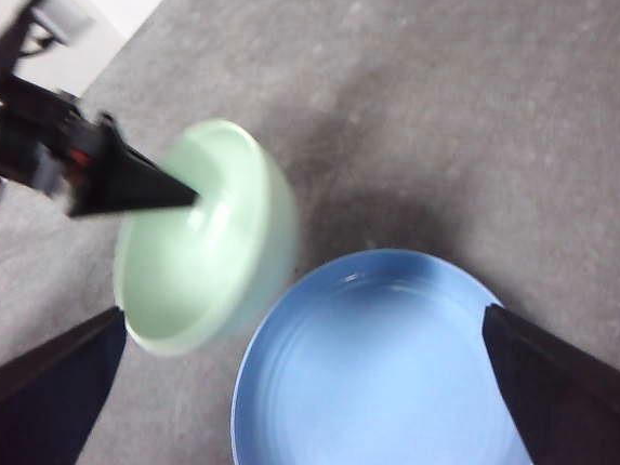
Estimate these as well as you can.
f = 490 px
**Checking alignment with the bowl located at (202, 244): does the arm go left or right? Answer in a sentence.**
To grasp the bowl located at (202, 244), the jaws have to slide left.

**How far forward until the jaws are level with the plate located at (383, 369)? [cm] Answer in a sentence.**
The forward offset of the plate located at (383, 369) from the gripper's fingertips along the gripper's axis is 16.5 centimetres.

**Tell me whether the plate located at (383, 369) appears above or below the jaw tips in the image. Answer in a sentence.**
In the image, the plate located at (383, 369) is below the jaw tips.

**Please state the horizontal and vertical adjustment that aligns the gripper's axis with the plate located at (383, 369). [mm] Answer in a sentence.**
The in-plane displacement from the gripper axis to the plate located at (383, 369) amounts to 53 millimetres right and 153 millimetres down.

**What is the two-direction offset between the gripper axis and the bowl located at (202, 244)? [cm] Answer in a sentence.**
Aligning the claw with the bowl located at (202, 244) in the gripper's frame takes 7.7 centimetres left and 9.1 centimetres down.

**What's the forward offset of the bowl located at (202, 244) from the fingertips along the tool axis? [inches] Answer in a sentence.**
In the gripper's forward direction, the gap from the tips to the bowl located at (202, 244) measures 9.1 inches.

